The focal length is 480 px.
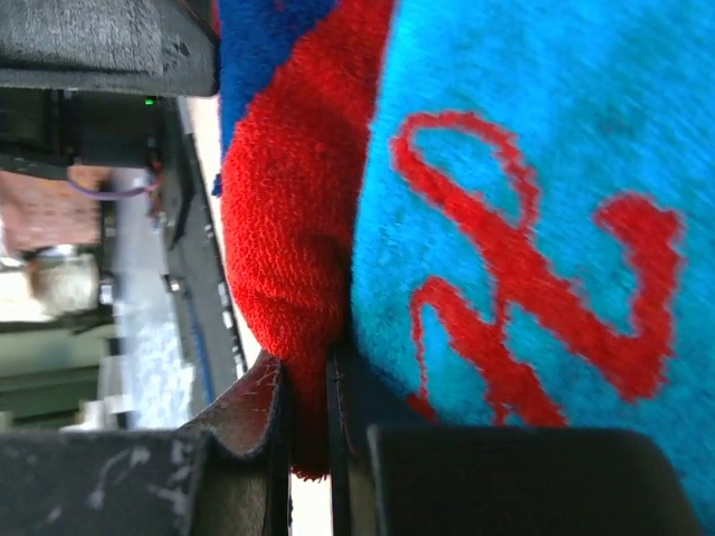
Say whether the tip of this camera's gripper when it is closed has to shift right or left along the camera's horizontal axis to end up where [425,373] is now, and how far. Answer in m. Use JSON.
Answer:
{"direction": "right", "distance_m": 0.026}

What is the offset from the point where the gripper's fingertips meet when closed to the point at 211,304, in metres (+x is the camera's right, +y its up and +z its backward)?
(-0.079, -0.001, -0.147)

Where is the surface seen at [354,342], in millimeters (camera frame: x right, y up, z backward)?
(-1, -18, -117)

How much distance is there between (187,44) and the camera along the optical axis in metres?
0.101

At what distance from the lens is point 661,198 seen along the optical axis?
0.071 meters

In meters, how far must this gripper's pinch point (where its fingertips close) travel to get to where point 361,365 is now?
0.043

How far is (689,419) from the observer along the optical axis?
0.070m

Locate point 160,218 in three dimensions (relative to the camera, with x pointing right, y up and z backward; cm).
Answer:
(-16.1, 4.1, -38.6)

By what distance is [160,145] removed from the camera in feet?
1.193

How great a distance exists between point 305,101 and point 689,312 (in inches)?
3.46

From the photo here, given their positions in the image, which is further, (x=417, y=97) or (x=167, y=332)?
(x=167, y=332)

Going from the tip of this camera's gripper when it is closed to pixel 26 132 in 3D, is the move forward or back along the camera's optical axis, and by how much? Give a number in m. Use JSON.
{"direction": "forward", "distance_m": 0.154}

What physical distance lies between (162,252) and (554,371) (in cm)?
39.3

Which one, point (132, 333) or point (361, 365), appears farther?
point (132, 333)

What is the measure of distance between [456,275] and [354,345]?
3.6cm

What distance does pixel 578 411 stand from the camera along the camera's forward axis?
0.266 feet

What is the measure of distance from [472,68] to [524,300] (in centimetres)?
4.2

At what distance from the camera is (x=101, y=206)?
0.797 meters

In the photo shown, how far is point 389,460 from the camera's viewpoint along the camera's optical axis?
0.118ft

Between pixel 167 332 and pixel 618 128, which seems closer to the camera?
pixel 618 128

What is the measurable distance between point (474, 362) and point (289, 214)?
52mm

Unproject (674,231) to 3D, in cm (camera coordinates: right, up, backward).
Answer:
(4.5, 0.5, -7.0)

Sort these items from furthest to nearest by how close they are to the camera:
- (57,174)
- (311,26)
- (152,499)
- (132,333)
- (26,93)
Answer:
(132,333) > (57,174) > (26,93) > (311,26) > (152,499)

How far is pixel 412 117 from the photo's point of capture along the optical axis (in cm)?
9.4

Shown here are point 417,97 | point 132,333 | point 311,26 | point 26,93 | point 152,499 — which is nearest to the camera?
point 152,499

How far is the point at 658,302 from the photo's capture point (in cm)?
7.2
